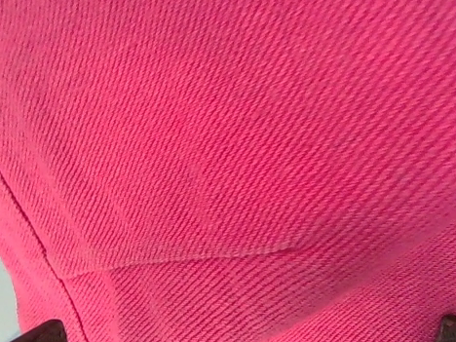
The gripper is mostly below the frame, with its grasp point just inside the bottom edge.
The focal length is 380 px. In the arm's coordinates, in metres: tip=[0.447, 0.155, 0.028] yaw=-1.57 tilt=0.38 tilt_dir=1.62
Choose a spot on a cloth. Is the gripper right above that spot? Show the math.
Cloth: at (246, 166)
Where the gripper would land: (250, 339)
Offset right in the image: about -0.004 m
Offset up in the image: about 0.043 m
Image right, in the arm's axes = (cos(yaw), sin(yaw)) = (cos(-1.57), sin(-1.57)) = (0.001, -1.000)
Image up, in the arm's axes = (-sin(yaw), cos(yaw)) = (1.000, 0.001)
Move = offset right * image right + offset up * image up = -0.004 * (0.001, -1.000) + 0.043 * (1.000, 0.001) = (0.043, 0.004) m
New position = tip + move = (0.447, 0.155) + (0.043, 0.004) = (0.490, 0.159) m
Distance to move = sqrt(0.043^2 + 0.004^2) = 0.043 m
Lined up (within 0.02 m)? 0.043 >= 0.02, so no
